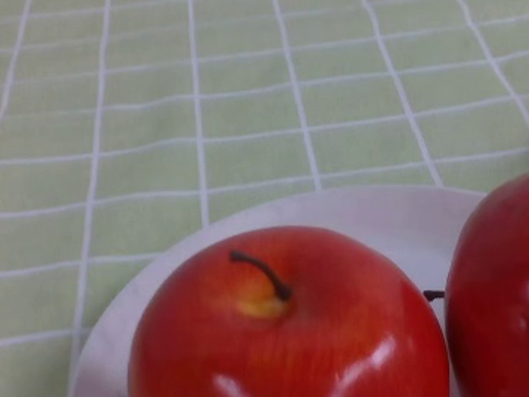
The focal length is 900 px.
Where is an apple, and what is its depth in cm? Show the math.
Pixel: (289, 378)
Opposite edges: (128, 387), (448, 387)
Apparent size = 448 - 128 = 320 px
Physical size: about 7.8 cm
Distance = focal length * physical size / apparent size = 900 * 7.8 / 320 = 21.9 cm
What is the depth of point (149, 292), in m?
0.307
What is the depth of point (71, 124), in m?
0.434
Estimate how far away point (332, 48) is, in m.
0.467
